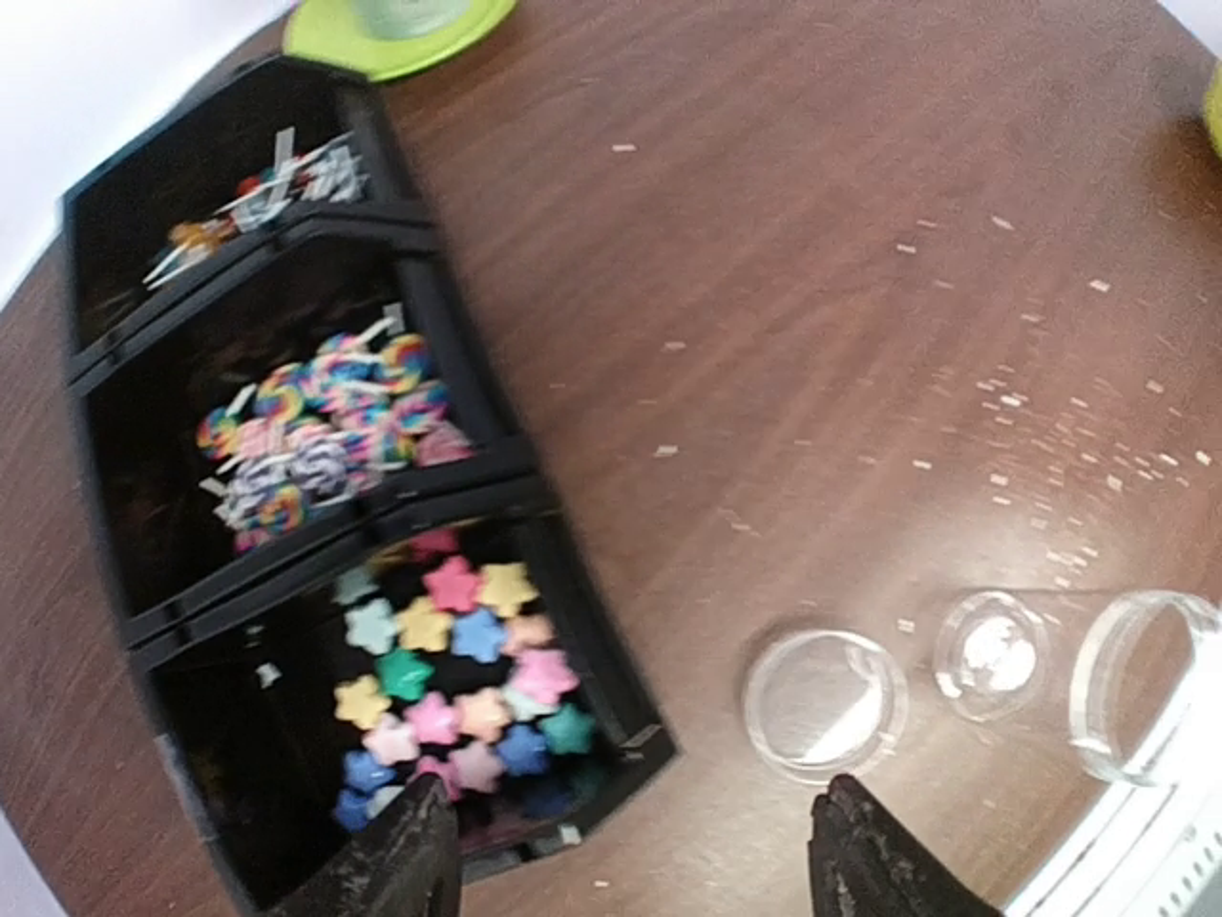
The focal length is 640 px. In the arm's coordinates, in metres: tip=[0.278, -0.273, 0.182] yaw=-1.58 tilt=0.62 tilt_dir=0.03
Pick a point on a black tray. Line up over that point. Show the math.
Black tray: at (252, 753)
Going straight down, the gripper lands at: (643, 693)
Error right in the image ≈ -0.166 m
Error up in the image ≈ -0.039 m
Image right, in the arm's axes = (cos(yaw), sin(yaw)) = (cos(-1.58), sin(-1.58)) = (-0.009, -1.000)
Image up, in the arm's axes = (-sin(yaw), cos(yaw)) = (1.000, -0.009)
Move = error right × image right + error up × image up = -0.166 × (-0.009, -1.000) + (-0.039) × (1.000, -0.009) = (-0.038, 0.166) m
Target = tip + move = (0.278, -0.273) + (-0.038, 0.166) = (0.240, -0.107) m
Length of the move = √((-0.038)² + 0.166²) = 0.170 m
Lined up before moving (within 0.02 m)? 0.170 ≥ 0.02, so no
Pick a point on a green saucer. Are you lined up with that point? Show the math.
Green saucer: at (325, 29)
Going straight down, the gripper lands at: (643, 693)
Error right in the image ≈ -0.200 m
Error up in the image ≈ 0.372 m
Image right, in the arm's axes = (cos(yaw), sin(yaw)) = (cos(-1.58), sin(-1.58)) = (-0.009, -1.000)
Image up, in the arm's axes = (-sin(yaw), cos(yaw)) = (1.000, -0.009)
Move = error right × image right + error up × image up = -0.200 × (-0.009, -1.000) + 0.372 × (1.000, -0.009) = (0.374, 0.197) m
Target = tip + move = (0.278, -0.273) + (0.374, 0.197) = (0.652, -0.076) m
Length of the move = √(0.374² + 0.197²) = 0.423 m
Lined up (within 0.02 m)? 0.423 ≥ 0.02, so no
